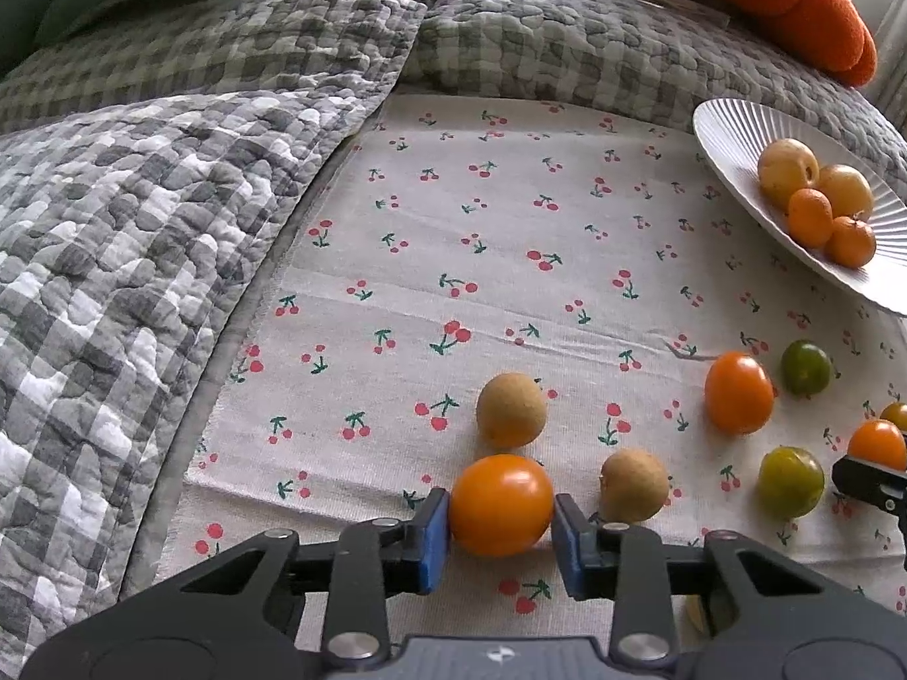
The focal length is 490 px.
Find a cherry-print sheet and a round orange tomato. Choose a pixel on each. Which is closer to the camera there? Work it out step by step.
Cherry-print sheet: at (575, 249), depth ≈ 24.3 cm
Round orange tomato: at (501, 499), depth ≈ 13.9 cm
Comparison: 13.9 < 24.3
Closer to the camera: round orange tomato
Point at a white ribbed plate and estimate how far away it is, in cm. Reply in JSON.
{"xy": [902, 278], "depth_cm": 24.5}
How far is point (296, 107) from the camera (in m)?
0.213
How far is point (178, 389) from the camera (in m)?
0.154
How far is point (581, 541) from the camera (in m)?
0.109
